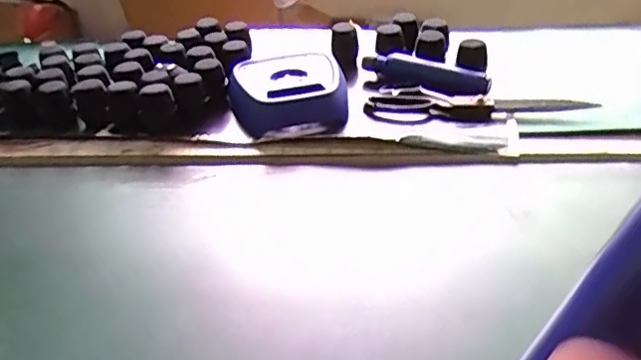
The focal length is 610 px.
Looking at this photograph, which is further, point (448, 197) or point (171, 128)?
point (171, 128)

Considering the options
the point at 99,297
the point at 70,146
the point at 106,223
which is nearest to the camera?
the point at 99,297

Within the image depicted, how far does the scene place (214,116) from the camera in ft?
2.882

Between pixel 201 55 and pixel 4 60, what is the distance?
38.2 centimetres

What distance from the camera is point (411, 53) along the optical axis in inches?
36.25

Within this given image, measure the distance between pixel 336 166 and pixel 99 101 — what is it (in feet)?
1.161

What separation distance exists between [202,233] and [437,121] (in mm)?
341

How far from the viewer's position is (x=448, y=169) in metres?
0.743

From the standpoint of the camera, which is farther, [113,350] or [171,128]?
[171,128]

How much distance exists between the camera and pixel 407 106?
2.760 ft

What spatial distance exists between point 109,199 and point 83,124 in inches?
7.69

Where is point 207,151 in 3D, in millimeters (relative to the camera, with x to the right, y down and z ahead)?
(-147, -37, 791)

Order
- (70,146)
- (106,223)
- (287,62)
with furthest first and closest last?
1. (287,62)
2. (70,146)
3. (106,223)

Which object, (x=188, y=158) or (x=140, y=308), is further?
(x=188, y=158)

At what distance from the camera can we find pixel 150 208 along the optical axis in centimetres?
70.5

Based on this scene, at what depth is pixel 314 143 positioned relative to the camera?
2.543 feet

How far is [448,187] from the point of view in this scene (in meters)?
0.754

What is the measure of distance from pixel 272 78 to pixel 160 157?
0.666ft

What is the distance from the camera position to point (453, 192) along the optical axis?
0.757 metres

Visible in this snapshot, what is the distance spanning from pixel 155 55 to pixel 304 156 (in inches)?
12.92

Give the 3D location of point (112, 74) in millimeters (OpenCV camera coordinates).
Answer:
(-304, -155, 893)

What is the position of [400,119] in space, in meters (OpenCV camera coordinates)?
(0.111, -0.083, 0.842)

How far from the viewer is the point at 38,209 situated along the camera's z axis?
0.756 metres
